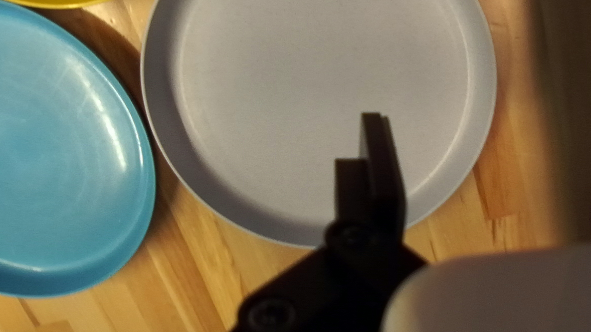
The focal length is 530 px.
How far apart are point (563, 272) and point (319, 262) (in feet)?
0.150

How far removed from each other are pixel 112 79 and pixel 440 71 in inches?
9.33

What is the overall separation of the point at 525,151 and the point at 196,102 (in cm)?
25.4

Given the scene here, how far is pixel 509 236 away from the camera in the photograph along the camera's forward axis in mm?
428

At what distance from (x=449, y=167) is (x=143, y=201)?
245 mm

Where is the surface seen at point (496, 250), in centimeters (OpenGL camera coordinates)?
(16.7, -7.0, -43.8)

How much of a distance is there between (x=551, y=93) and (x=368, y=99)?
0.134 m

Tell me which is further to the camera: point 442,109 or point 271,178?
point 271,178

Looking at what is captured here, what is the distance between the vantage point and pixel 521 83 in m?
0.379

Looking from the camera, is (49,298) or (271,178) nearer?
(271,178)

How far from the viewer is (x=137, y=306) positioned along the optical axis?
0.499 m

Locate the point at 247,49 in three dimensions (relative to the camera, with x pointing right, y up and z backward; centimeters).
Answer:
(-3.5, 8.6, -38.9)

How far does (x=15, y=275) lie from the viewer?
1.597ft

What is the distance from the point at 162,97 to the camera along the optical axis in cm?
40.0

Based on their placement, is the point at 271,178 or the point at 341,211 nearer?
the point at 341,211

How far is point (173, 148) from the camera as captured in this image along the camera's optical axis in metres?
0.412

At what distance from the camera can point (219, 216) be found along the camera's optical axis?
425mm

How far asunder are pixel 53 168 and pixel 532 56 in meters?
0.384

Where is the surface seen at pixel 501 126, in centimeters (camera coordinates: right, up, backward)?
(15.5, 3.0, -39.3)

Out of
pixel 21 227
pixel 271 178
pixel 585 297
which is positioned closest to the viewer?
pixel 585 297

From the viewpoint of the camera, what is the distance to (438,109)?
15.36 inches

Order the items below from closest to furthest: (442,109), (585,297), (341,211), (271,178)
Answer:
(585,297), (341,211), (442,109), (271,178)

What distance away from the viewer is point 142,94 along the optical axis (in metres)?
0.388
